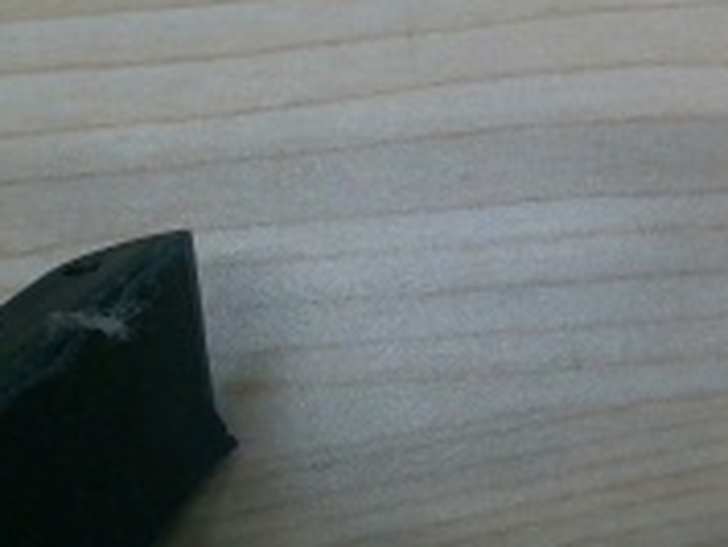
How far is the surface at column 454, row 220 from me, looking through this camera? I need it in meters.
~0.107 meters
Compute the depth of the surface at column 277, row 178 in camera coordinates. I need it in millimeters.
~114 millimeters
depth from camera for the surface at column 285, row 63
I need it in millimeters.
~120 millimeters
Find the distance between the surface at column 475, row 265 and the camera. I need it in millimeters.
~104 millimeters
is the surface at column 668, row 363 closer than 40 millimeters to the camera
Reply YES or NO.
NO
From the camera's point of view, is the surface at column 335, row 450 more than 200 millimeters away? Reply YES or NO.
NO
